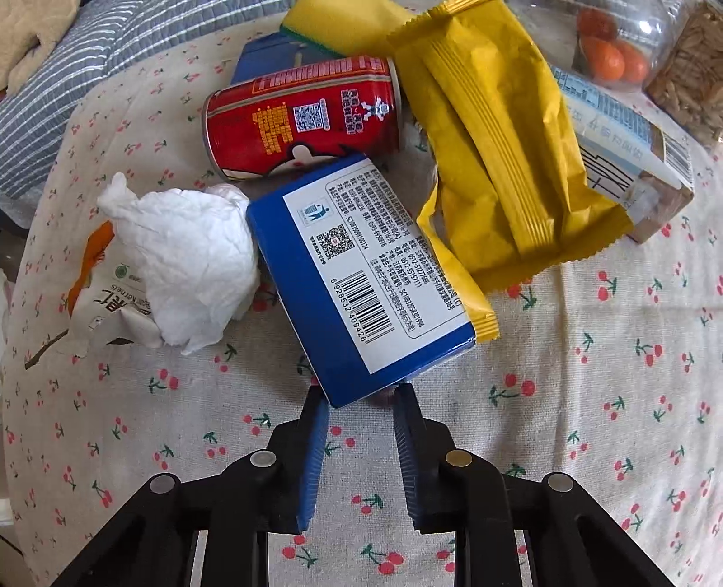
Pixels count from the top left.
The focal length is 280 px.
<question>camera to the point at [289, 245] distance pls
Answer in a sentence.</question>
<answer>From the look of it, the point at [289, 245] is 11.2cm from the camera.</answer>
<question>Let me know the depth of the smooth cardboard box at [356, 270]. Answer in a sentence.</question>
<answer>From the viewpoint of this photo, the smooth cardboard box at [356, 270] is 10.8cm away.</answer>
<question>Which has the larger depth value, the point at [286, 373] or the point at [342, 302]? Answer in a sentence.</question>
<answer>Between the point at [286, 373] and the point at [342, 302], the object deeper in the scene is the point at [286, 373].</answer>
<question>Give me the depth of the point at [475, 335]. Answer in a sentence.</question>
<answer>The distance from the camera to the point at [475, 335] is 10.3cm.</answer>
